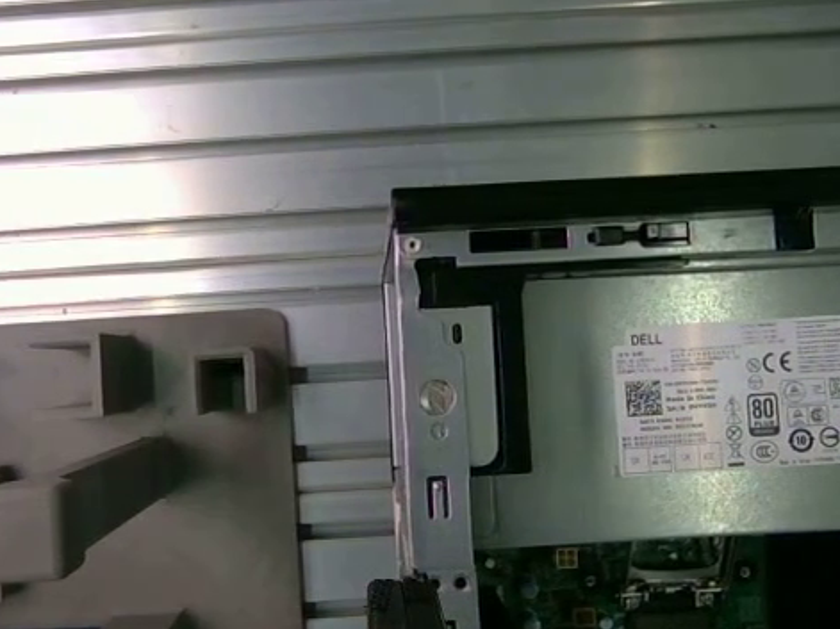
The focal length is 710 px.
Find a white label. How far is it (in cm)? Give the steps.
Position in the image: (776, 392)
Endpoints: (745, 322), (754, 465)
Span in the image = sqrt((754 - 745)^2 + (465 - 322)^2) = 143 px
Real span: about 4.1 cm
Distance from the camera = focal length * real span / span in the image = 710 * 4.1 / 143 = 20.4 cm
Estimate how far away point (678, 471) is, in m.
0.200
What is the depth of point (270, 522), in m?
0.354
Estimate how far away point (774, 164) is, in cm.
36.2
